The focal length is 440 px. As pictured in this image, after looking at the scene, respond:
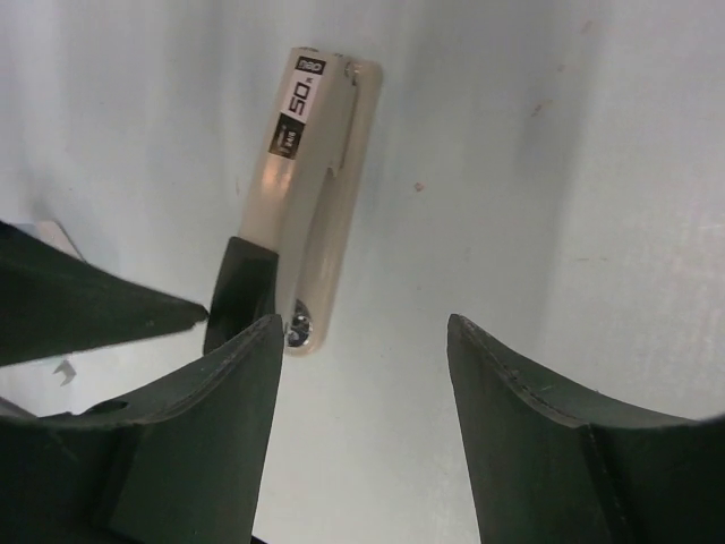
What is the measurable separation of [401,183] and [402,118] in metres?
0.03

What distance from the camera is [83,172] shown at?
0.30m

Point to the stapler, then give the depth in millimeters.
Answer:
(306, 193), 183 millimeters

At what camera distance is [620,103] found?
0.16 metres

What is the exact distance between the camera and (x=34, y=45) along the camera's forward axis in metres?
0.30

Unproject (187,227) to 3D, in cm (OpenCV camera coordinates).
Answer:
(-10.8, -3.0, 26.9)

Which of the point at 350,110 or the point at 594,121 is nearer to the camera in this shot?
the point at 594,121

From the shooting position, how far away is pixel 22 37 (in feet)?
1.00

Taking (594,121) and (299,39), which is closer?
(594,121)

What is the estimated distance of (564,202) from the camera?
6.82 inches

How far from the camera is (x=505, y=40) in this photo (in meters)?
0.17

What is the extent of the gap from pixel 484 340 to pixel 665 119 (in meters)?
0.11

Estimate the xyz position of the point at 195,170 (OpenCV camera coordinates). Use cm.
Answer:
(-9.9, -6.2, 25.8)

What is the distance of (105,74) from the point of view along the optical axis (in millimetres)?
276

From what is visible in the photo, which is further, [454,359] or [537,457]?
[454,359]

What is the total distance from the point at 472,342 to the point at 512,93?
11.1 cm

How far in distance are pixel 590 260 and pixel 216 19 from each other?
0.22 meters

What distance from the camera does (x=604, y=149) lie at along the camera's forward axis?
0.16 metres
